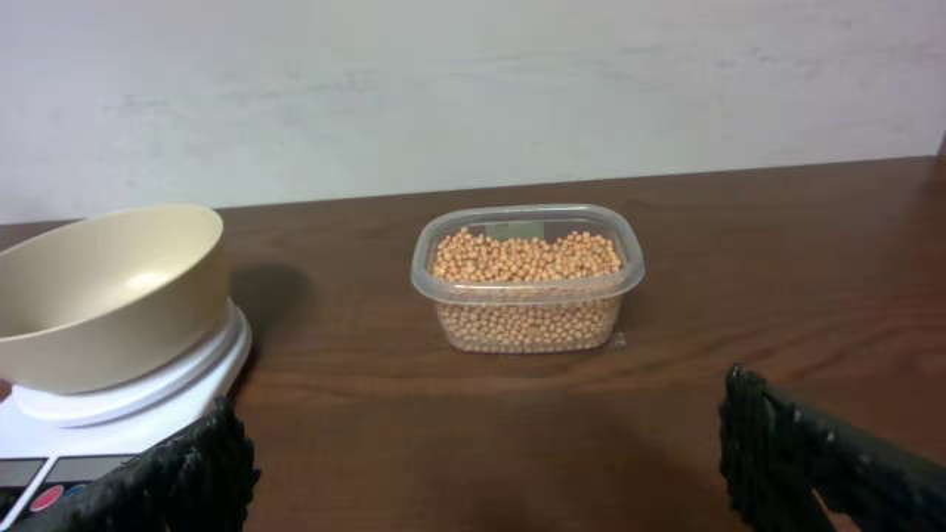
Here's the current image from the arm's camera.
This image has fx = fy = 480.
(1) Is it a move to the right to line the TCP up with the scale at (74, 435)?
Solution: no
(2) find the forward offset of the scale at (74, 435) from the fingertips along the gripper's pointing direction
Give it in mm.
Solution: 150 millimetres
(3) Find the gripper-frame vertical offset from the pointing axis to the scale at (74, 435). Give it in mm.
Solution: down 147 millimetres
